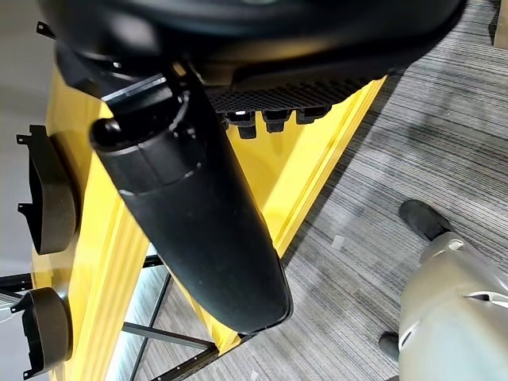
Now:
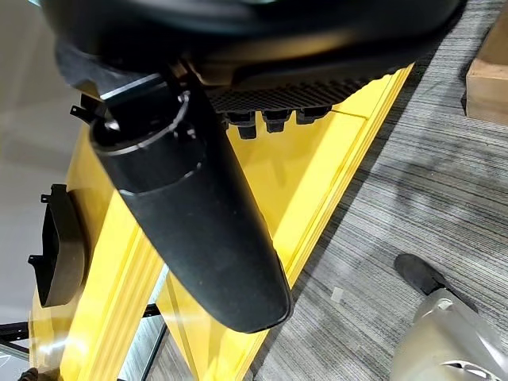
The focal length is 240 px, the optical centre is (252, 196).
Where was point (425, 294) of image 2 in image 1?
[428, 239]
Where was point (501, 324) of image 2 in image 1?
[502, 266]
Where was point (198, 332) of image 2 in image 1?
hidden
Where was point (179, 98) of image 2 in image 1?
on the gripper
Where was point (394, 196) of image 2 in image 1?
[404, 139]
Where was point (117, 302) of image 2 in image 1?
[115, 249]
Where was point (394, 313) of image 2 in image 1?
[395, 258]
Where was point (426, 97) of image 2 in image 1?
hidden
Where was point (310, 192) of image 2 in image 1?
[316, 136]
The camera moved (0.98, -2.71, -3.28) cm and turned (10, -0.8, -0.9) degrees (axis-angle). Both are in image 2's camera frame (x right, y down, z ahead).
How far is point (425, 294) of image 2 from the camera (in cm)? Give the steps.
In image 1: (428, 239)
Lens distortion: small
With the camera's turn undone = (428, 239) rotated by (-10, 0.8, 0.9) degrees = (441, 288)
Parallax in x = 441 − 425 = 16 px
Pixels from centre = 441 − 252 = 189 px
Depth = (focal length × move right − pixels from centre × move ahead) / parallax = (240 × 0.98 − 189 × (-3.28)) / 16 = (235.2 − (-619.92)) / 16 = 855.12 / 16 = 53.4 cm
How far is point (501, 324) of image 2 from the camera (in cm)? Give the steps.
In image 1: (502, 266)
Lens distortion: too large to triangulate
Estimated depth ≈ 47.0 cm
